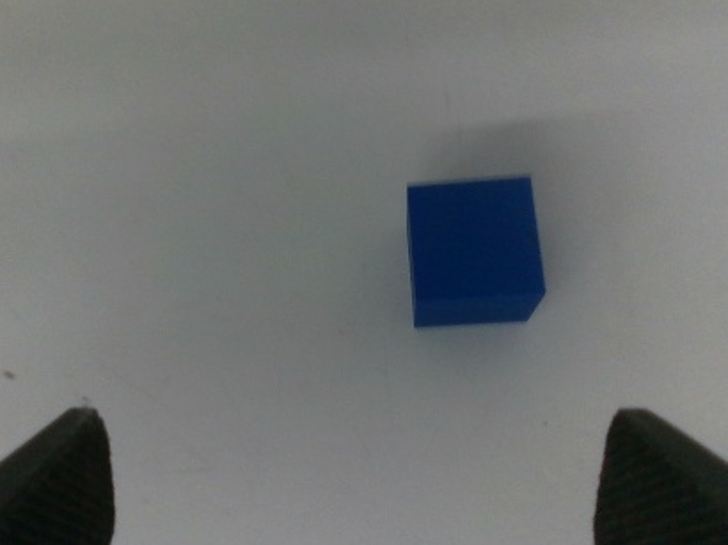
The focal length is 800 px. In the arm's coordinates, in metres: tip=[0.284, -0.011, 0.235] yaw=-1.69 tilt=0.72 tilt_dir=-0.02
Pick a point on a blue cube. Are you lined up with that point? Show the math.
Blue cube: at (474, 236)
Spot straight below the gripper: (374, 537)
Offset right in the picture ≈ 0.042 m
Offset up in the picture ≈ 0.107 m
Picture right, in the arm's axes = (cos(yaw), sin(yaw)) = (cos(-1.69), sin(-1.69)) = (-0.119, -0.993)
Picture up, in the arm's axes = (-sin(yaw), cos(yaw)) = (0.993, -0.119)
Move = offset right × picture right + offset up × picture up = 0.042 × (-0.119, -0.993) + 0.107 × (0.993, -0.119) = (0.101, -0.054) m
New position = tip + move = (0.284, -0.011) + (0.101, -0.054) = (0.385, -0.065) m
Distance to move = √(0.101² + (-0.054)²) = 0.115 m
Lined up (within 0.02 m)? 0.115 ≥ 0.02, so no
